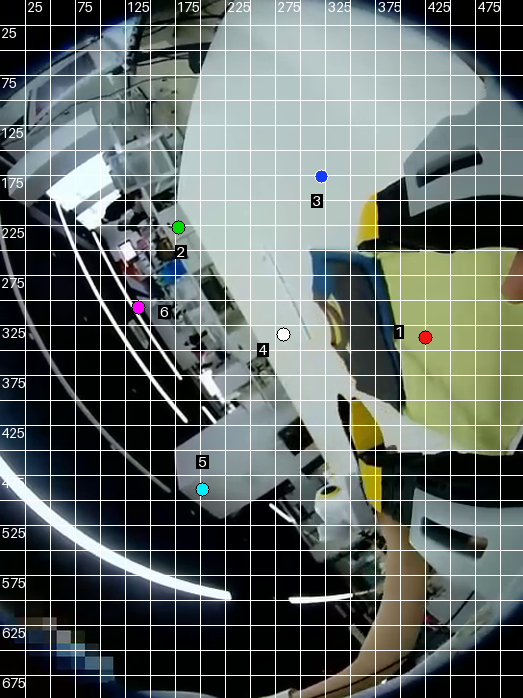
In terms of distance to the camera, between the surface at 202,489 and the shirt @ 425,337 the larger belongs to the surface at 202,489.
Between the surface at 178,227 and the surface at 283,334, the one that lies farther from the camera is the surface at 178,227.
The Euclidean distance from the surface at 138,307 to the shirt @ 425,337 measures 6.71 m.
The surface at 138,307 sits 5.73 m from the camera.
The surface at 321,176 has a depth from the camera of 0.24 m.
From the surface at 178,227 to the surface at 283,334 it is 1.98 m.
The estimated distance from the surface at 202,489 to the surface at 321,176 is 3.57 m.
